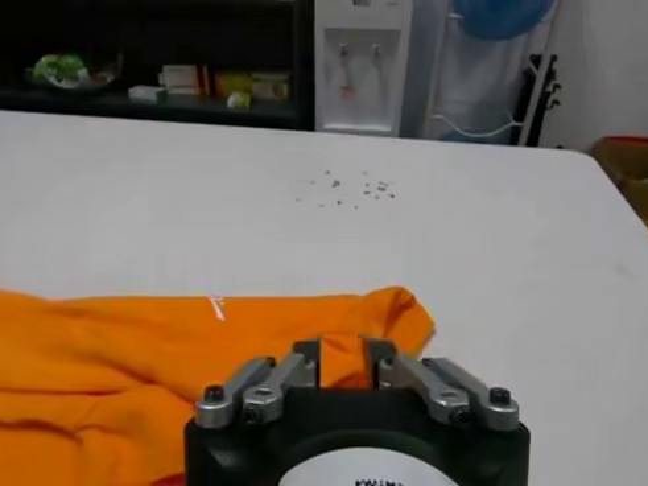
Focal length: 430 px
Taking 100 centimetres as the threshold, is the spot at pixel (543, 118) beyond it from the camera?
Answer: Yes
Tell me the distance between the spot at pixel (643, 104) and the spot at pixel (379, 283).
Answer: Approximately 186 centimetres
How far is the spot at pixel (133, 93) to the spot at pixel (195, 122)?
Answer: Approximately 27 centimetres
